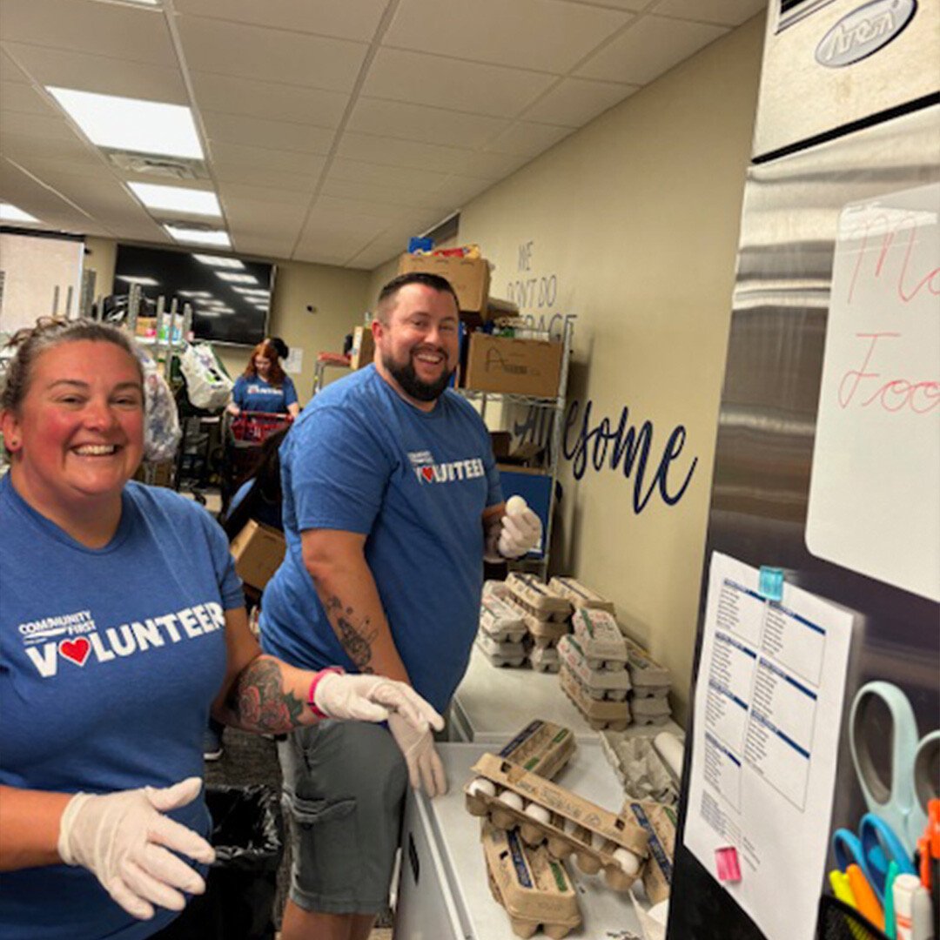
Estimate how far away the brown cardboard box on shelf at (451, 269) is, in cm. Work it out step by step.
Edge pixels: (397, 272), (491, 277)
Actual span ≈ 38.4 cm
Apparent span = √((491 - 397)² + (277 - 272)²) = 94 px
Focal length ≈ 870 px
Distance = focal length × actual span / apparent span = 870 × 38.4 / 94 = 355.4 cm
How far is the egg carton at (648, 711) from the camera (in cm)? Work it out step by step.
Edge pixels: (631, 712), (671, 710)
Actual span ≈ 11.4 cm
Apparent span = √((671 - 631)² + (712 - 710)²) = 40 px
Distance = focal length × actual span / apparent span = 870 × 11.4 / 40 = 247.9 cm
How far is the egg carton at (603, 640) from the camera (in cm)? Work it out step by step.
Edge pixels: (600, 608), (600, 664)
Actual span ≈ 15.5 cm
Apparent span = 664 - 608 = 56 px
Distance = focal length × actual span / apparent span = 870 × 15.5 / 56 = 240.8 cm
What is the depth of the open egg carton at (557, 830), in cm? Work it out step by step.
Edge pixels: (472, 775), (643, 866)
Actual span ≈ 33.3 cm
Apparent span = √((643 - 472)² + (866 - 775)²) = 194 px
Distance = focal length × actual span / apparent span = 870 × 33.3 / 194 = 149.3 cm
